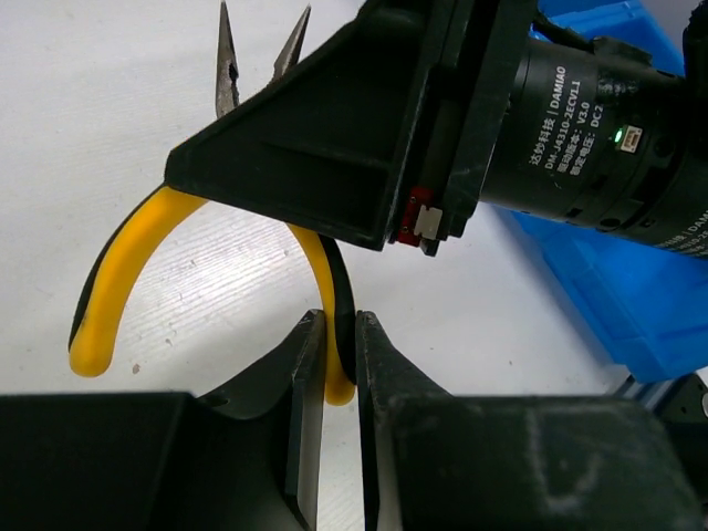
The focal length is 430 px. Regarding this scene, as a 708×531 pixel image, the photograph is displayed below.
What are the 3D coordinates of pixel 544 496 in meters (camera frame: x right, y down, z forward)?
(0.013, 0.015, 0.029)

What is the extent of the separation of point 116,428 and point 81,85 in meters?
0.37

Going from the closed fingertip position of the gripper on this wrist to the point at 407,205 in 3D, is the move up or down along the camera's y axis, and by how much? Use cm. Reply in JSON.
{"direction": "up", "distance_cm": 3.7}

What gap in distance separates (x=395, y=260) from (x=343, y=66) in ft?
0.80

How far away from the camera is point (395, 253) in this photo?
0.36 m

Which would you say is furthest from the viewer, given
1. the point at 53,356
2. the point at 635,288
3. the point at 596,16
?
the point at 635,288

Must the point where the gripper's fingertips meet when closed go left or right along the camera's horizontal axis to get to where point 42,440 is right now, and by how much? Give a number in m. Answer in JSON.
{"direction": "left", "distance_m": 0.018}

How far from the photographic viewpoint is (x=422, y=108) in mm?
122

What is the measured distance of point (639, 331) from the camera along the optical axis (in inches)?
14.29

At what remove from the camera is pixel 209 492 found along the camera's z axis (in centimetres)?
4.6

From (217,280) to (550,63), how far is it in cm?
24.4

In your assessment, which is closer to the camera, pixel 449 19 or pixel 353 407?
pixel 449 19

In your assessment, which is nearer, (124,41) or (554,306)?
(124,41)

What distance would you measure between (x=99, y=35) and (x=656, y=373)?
1.751 ft

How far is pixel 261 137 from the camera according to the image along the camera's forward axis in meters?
0.13

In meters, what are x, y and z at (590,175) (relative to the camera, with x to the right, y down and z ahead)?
(0.073, -0.030, 0.135)

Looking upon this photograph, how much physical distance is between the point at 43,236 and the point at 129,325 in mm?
80

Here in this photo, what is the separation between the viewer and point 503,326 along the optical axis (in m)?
0.38

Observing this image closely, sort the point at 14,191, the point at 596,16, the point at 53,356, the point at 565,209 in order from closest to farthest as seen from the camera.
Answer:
the point at 565,209 → the point at 53,356 → the point at 14,191 → the point at 596,16

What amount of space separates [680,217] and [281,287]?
244 mm

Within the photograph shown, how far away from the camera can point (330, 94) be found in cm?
13.0

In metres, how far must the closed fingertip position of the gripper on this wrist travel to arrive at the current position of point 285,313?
0.17

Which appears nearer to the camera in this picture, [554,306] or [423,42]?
[423,42]

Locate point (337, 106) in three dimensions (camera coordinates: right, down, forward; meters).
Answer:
(-0.006, -0.050, 0.131)

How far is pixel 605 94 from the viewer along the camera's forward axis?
0.426 ft

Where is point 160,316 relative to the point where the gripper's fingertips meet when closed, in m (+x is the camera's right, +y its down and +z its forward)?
(-0.123, 0.013, 0.133)

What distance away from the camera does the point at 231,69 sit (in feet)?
0.51
